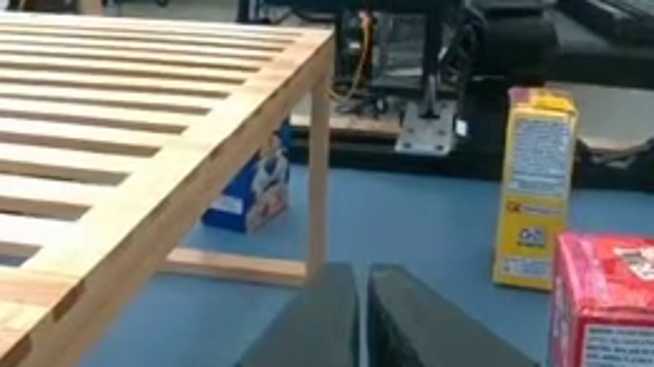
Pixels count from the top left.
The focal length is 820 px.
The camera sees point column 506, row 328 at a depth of 504 mm.
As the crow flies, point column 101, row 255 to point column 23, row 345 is 37 mm.
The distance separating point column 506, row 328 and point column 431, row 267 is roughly 89 mm.
